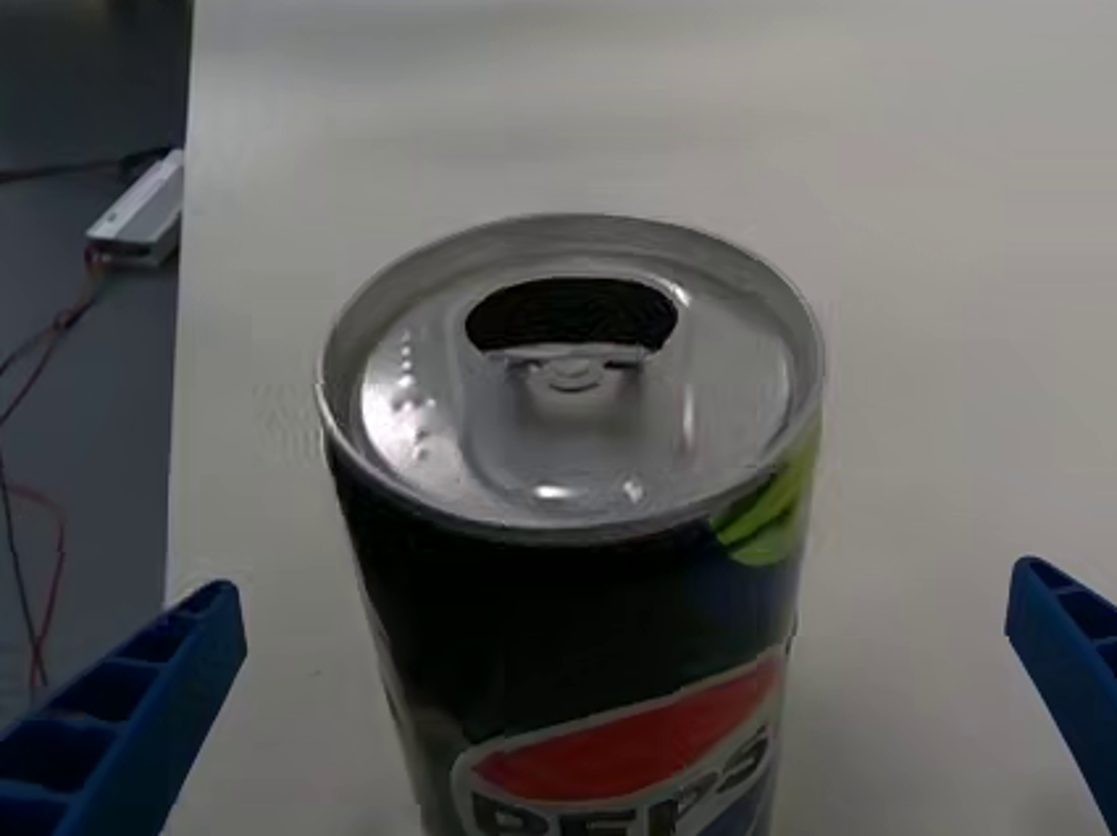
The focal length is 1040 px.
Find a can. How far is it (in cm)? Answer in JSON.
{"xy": [582, 616], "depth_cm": 9.1}
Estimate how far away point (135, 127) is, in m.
2.283
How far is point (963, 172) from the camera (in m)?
0.352
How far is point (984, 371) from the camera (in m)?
0.264
